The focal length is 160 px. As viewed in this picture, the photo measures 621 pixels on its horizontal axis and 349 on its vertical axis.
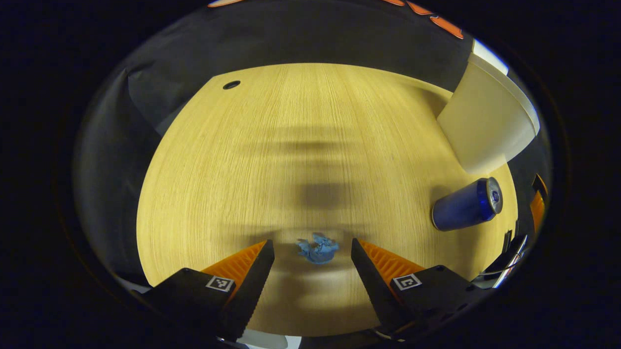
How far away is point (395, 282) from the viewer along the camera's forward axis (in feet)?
0.202

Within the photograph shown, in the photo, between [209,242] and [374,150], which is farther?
[374,150]

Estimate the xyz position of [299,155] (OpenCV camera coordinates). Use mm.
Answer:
(-15, -30, 215)

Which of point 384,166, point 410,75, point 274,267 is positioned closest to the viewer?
point 274,267

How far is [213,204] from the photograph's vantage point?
18.0cm

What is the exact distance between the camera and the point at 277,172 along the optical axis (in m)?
0.203

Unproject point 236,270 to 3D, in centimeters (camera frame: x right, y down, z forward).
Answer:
(-5.2, 7.6, 8.3)

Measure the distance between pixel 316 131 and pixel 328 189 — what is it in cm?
10.7

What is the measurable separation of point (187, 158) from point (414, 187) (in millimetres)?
368

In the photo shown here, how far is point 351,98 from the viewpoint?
11.16 inches

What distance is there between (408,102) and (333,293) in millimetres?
438

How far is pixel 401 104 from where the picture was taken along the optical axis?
0.286 m

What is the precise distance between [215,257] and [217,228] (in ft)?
0.145

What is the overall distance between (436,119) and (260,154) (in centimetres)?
39.4

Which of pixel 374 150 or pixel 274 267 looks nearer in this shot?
pixel 274 267

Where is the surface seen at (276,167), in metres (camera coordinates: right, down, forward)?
(-0.045, -0.010, 0.205)

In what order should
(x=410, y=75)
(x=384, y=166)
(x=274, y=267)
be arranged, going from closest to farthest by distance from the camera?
(x=274, y=267), (x=384, y=166), (x=410, y=75)

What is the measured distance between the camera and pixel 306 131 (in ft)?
0.774

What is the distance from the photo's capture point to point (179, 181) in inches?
7.64

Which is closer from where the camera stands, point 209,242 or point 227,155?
point 209,242

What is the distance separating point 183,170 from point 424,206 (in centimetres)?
38.0

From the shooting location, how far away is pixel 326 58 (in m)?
0.365

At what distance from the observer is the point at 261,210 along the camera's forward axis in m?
0.179
